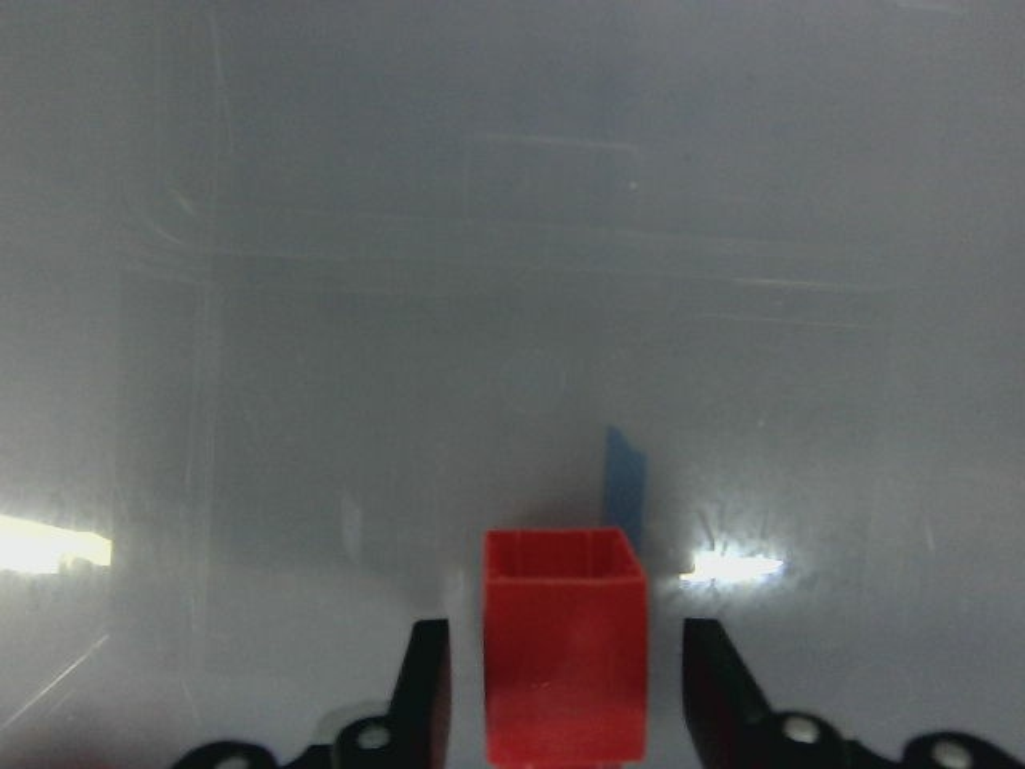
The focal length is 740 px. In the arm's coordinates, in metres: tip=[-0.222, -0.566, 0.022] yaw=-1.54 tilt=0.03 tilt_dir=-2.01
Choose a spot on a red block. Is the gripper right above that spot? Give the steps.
Red block: pixel (564, 588)
Spot straight below the gripper: (573, 653)
Gap right in the image ≈ -0.003 m
Gap up in the image ≈ 0.021 m
Image right, in the arm's axes = (cos(yaw), sin(yaw)) = (cos(-1.54), sin(-1.54)) = (0.031, -1.000)
Image up, in the arm's axes = (-sin(yaw), cos(yaw)) = (1.000, 0.031)
Move = gap right · image right + gap up · image up = -0.003 · (0.031, -1.000) + 0.021 · (1.000, 0.031) = (0.021, 0.004) m
New position = tip + move = (-0.222, -0.566) + (0.021, 0.004) = (-0.201, -0.562) m
Distance to move = √(0.021² + 0.004²) = 0.021 m
Lined up (within 0.02 m)? 0.021 ≥ 0.02, so no
